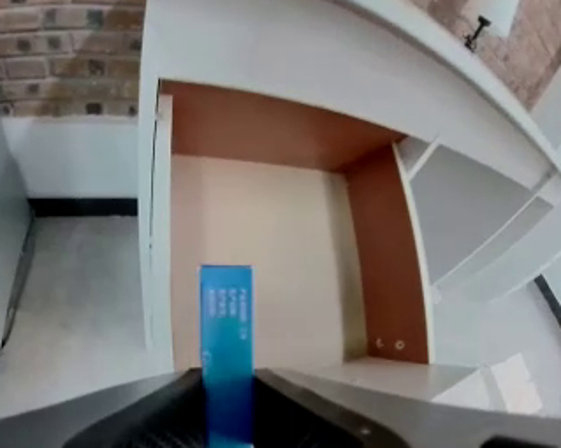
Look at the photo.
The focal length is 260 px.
the spot at [204, 78] or the small blue box nearer camera: The small blue box.
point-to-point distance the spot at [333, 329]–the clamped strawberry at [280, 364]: Clamped strawberry not visible.
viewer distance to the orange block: No orange block in view.
